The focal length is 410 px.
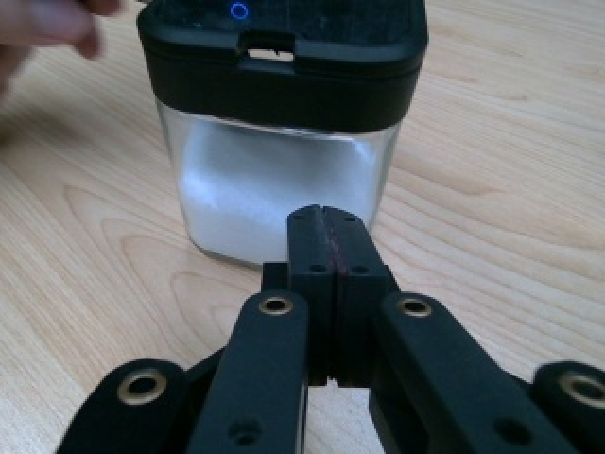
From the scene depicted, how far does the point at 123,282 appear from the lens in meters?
0.149

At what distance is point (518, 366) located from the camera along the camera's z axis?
0.445 feet

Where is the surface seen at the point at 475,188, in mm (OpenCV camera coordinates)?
(81, -18, 195)

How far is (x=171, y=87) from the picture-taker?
10.4cm

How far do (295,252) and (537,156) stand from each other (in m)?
0.182

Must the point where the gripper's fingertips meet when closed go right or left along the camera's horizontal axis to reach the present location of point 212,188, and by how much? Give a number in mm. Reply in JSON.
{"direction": "left", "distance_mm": 33}

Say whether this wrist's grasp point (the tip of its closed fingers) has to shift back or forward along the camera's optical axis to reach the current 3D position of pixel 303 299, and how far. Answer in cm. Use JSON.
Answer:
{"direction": "back", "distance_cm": 3.8}

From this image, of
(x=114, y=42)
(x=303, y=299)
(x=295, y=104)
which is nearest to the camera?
(x=303, y=299)

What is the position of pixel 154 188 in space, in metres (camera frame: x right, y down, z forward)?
(-0.068, -0.018, 0.184)

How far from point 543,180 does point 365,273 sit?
16.4 centimetres

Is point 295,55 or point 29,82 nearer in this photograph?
point 295,55

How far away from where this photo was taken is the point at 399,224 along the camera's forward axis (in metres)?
0.177

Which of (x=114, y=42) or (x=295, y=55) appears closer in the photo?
(x=295, y=55)

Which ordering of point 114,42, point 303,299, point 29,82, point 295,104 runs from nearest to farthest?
1. point 303,299
2. point 295,104
3. point 29,82
4. point 114,42

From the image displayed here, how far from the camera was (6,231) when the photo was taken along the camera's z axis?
0.534 feet

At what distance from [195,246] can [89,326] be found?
47mm

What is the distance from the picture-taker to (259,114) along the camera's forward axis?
104 millimetres

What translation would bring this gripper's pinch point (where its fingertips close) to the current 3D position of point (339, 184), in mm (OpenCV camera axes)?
(5, -18, -3)

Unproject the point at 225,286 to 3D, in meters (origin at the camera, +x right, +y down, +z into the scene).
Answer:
(-0.028, 0.022, 0.150)

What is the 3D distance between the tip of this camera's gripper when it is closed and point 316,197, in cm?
1.5

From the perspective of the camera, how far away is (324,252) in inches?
3.40

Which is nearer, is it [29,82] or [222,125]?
[222,125]

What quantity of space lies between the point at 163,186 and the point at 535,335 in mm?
160

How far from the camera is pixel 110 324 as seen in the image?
137mm

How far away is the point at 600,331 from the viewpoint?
146mm

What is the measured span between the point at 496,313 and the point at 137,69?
0.247 meters

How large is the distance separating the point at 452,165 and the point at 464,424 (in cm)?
17.5
